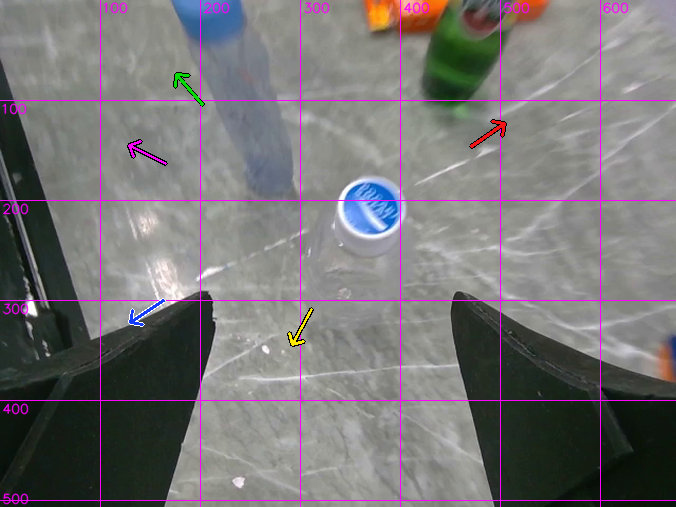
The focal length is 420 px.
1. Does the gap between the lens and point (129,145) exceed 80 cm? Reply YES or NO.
NO
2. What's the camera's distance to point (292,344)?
About 36.7 cm from the camera.
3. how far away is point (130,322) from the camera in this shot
36.5 cm or so.
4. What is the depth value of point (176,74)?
Looks like 43.7 cm.
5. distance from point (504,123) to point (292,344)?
31.8 cm or so.
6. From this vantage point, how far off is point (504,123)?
44.2 cm from the camera.
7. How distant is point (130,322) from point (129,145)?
Around 17.7 cm, point to point.
